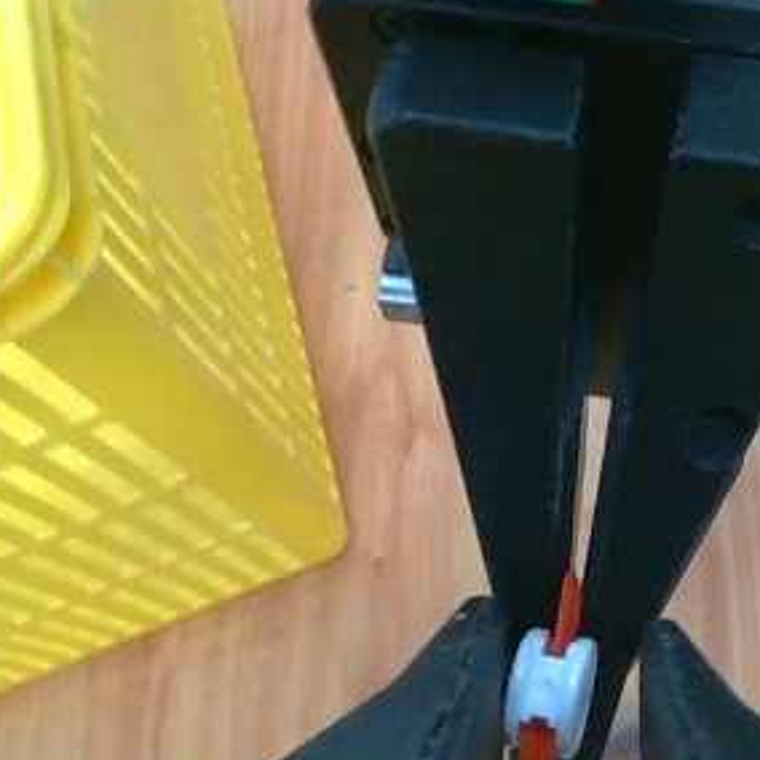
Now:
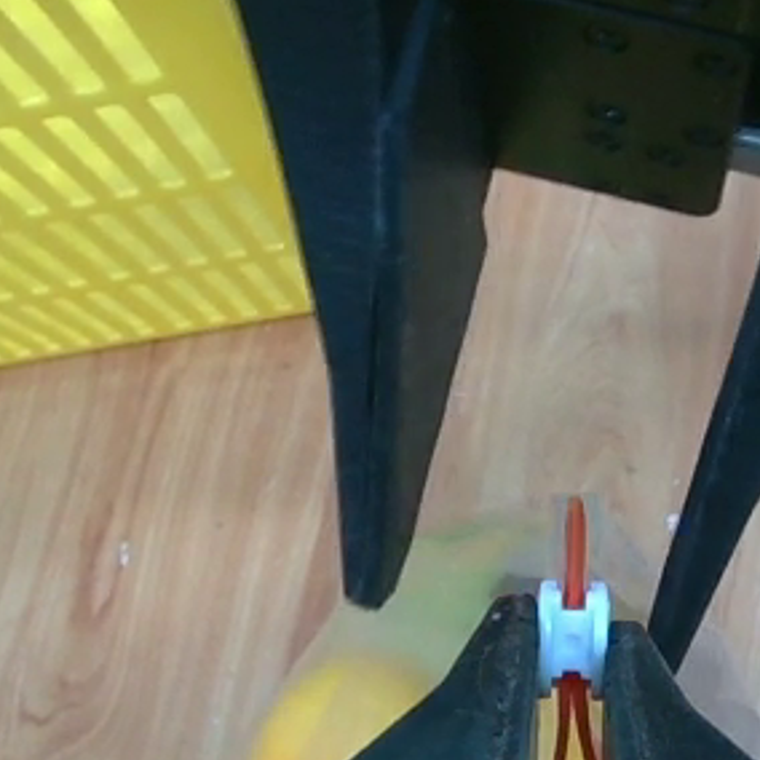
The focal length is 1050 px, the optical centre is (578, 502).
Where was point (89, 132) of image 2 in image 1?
[41, 473]
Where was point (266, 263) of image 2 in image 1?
[236, 543]
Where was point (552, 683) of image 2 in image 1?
moved
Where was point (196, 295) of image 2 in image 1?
[175, 587]
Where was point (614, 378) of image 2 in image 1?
hidden
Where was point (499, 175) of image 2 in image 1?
hidden
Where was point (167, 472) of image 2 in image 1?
out of view
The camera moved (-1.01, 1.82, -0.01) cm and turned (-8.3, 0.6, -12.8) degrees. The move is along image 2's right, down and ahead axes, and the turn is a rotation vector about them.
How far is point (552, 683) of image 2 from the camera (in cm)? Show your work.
In image 1: it moved, so can't triangulate
Depth: about 13.7 cm
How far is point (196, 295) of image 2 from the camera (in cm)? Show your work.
In image 1: (175, 587)
Lens distortion: small
With the camera's turn undone = (175, 587) rotated by (8.3, -0.6, 12.8) degrees = (168, 342)
Disparity in y = 342 - 295 = 47 px
Pixels from centre = 342 - 502 = -160 px
Depth = (focal length * move down - pixels from centre * move ahead) / disparity = (1050 * 1.82 - (-160) * (-0.01)) / 47 = (1911 - 1.6) / 47 = 1909.4 / 47 = 40.6 cm
